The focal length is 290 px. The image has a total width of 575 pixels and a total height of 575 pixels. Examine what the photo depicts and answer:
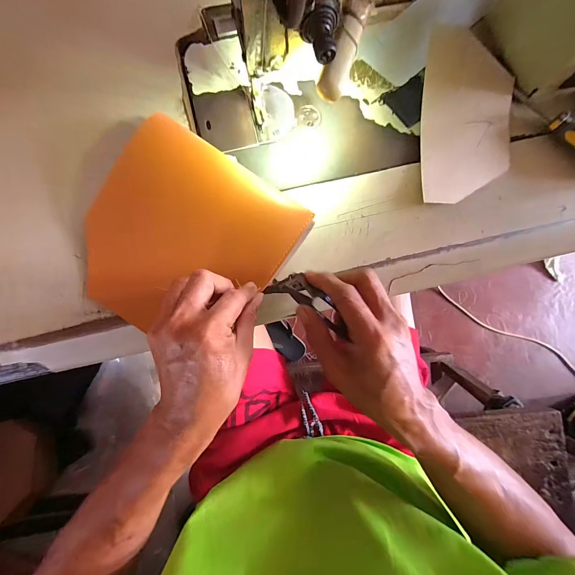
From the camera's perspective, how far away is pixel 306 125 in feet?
0.98

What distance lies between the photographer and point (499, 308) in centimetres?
106.6

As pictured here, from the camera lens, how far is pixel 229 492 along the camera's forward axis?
0.919ft

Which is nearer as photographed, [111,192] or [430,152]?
[111,192]

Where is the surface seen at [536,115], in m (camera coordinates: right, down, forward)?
(0.262, -0.181, 0.304)

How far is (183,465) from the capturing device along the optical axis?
21.6cm

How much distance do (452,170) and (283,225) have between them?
7.29 inches

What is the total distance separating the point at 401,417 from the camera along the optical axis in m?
0.22

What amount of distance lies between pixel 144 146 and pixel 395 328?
271 millimetres

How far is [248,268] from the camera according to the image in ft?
0.91

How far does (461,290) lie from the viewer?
1.07 meters

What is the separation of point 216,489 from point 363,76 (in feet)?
1.47

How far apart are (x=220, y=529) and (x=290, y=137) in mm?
372

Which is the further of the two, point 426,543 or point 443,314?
point 443,314

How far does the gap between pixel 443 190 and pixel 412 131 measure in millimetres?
71

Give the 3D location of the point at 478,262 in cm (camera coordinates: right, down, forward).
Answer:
(20.0, -2.6, 30.3)

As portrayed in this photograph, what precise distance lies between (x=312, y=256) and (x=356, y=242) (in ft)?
0.15

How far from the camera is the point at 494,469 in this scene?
0.843 ft

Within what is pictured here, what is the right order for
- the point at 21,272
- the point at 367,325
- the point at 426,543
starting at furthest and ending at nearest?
the point at 21,272 → the point at 426,543 → the point at 367,325

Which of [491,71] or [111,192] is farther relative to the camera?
[491,71]

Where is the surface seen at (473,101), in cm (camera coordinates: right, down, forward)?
(19.6, -19.6, 30.6)

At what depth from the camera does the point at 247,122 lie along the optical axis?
11.73 inches

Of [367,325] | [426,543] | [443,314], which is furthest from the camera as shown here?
[443,314]
